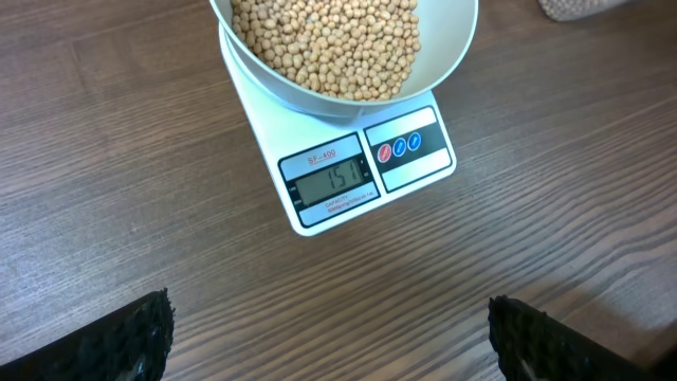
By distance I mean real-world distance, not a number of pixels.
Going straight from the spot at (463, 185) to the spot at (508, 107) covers 9.7 centimetres.
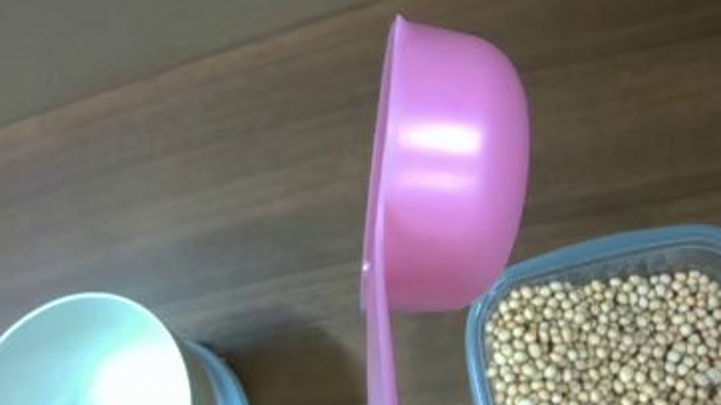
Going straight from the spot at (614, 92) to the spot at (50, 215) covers 48.1 centimetres.
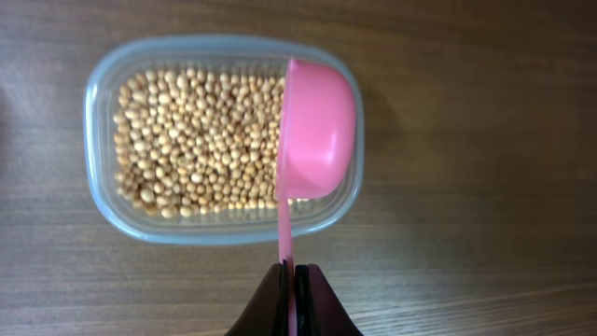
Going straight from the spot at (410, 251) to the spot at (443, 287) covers 5.6 centimetres.
